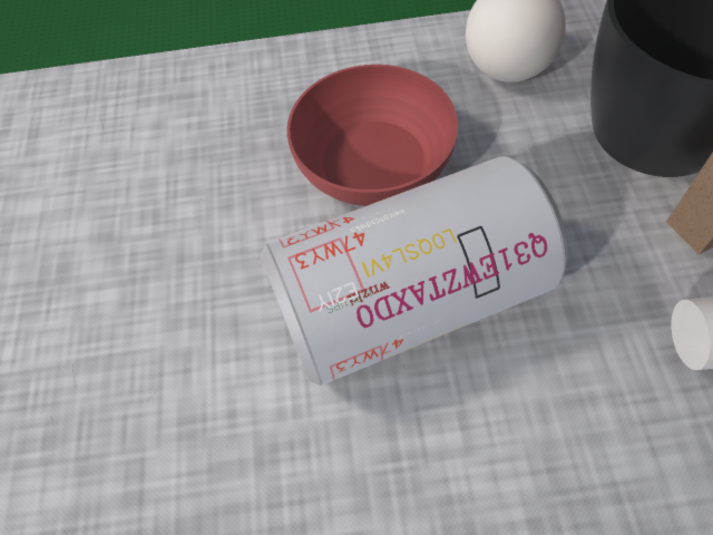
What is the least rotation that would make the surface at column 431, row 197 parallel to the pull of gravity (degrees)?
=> around 69 deg
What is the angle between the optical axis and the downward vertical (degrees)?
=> around 30 deg
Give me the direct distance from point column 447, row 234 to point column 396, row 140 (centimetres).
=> around 12.3 centimetres
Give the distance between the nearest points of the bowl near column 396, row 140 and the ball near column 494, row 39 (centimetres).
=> around 3.8 centimetres
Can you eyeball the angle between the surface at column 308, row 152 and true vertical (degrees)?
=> around 38 deg
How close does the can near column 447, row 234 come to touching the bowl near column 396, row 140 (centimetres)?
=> around 1.0 centimetres
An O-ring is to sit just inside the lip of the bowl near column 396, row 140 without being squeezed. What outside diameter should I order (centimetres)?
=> around 8.7 centimetres
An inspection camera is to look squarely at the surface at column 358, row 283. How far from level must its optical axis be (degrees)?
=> around 66 deg
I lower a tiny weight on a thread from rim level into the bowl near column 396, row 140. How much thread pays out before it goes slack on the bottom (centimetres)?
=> around 2.8 centimetres
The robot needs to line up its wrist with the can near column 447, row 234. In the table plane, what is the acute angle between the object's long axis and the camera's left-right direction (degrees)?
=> around 22 deg
